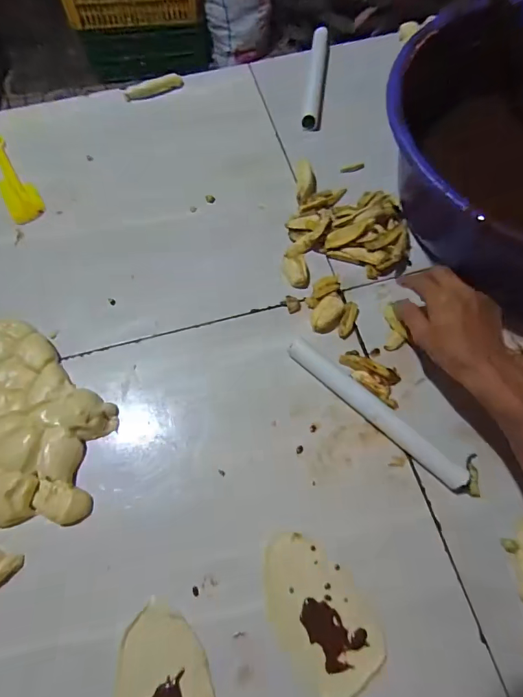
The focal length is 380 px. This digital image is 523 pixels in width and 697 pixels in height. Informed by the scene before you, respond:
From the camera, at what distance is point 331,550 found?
0.386 metres

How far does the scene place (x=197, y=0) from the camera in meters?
1.889

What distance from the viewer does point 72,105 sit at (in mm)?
598

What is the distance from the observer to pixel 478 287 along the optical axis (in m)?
0.495

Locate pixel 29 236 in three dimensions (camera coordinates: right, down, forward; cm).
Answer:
(-34.8, -16.8, 57.4)

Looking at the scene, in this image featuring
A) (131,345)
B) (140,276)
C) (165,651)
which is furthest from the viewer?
(140,276)

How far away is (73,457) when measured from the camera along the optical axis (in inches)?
16.42

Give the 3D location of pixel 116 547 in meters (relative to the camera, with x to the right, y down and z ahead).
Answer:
(-0.149, 0.205, 0.392)

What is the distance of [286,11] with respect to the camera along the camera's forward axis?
1998 mm

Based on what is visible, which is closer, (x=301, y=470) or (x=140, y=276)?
(x=301, y=470)

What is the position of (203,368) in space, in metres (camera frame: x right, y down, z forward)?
(-0.070, 0.025, 0.462)

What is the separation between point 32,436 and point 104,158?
468mm

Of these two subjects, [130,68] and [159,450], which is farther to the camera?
[130,68]

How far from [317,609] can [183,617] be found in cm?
12.9

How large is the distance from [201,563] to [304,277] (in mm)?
356

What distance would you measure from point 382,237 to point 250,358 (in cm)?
24.1

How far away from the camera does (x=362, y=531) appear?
39.4 centimetres

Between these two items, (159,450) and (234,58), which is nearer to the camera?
(159,450)

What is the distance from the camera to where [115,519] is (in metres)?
0.403

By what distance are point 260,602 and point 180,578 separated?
82 millimetres

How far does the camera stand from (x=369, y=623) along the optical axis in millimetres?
360

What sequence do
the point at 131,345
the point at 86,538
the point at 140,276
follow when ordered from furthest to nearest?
1. the point at 140,276
2. the point at 131,345
3. the point at 86,538

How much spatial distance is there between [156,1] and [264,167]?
183.0 centimetres
